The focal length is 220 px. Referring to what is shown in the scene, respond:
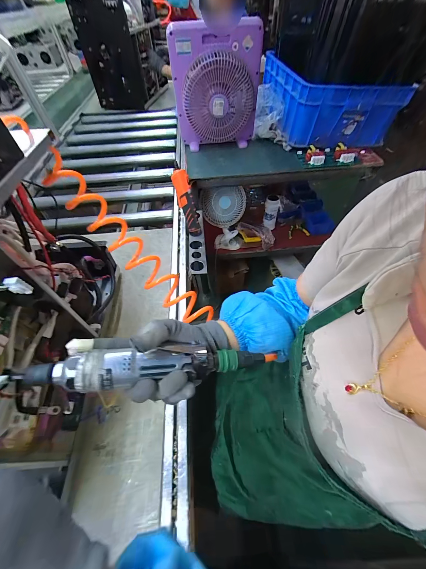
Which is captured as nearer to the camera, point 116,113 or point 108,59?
point 108,59

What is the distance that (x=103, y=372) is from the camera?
0.223 m

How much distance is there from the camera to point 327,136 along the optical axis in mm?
893

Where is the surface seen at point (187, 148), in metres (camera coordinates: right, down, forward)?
(-0.106, -0.580, 0.975)

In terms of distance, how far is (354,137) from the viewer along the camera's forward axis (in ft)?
2.991

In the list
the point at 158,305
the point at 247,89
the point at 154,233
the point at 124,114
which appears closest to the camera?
the point at 158,305

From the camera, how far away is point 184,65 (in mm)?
799

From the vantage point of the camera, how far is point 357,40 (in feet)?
2.303

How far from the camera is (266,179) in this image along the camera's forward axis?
2.902 ft

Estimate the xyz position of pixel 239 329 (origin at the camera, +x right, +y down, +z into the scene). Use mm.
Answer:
(38, 64, 317)

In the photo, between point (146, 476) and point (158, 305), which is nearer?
point (146, 476)

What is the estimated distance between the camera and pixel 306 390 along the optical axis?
0.256 metres

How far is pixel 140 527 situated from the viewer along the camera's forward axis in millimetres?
317

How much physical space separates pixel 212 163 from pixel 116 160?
1.485 ft

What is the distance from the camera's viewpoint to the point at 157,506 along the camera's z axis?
331 mm

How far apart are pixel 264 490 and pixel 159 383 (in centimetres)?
35.6

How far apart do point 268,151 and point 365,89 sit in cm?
36.1

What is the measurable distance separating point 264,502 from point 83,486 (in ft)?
1.035

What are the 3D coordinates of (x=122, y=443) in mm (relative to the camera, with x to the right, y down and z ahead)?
(-156, 273, 380)

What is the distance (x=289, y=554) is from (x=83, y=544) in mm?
832

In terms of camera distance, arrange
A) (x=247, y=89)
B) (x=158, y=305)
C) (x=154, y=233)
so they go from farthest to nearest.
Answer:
(x=247, y=89) > (x=154, y=233) > (x=158, y=305)

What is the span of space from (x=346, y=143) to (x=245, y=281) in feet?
2.583

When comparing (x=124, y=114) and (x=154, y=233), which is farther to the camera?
(x=124, y=114)
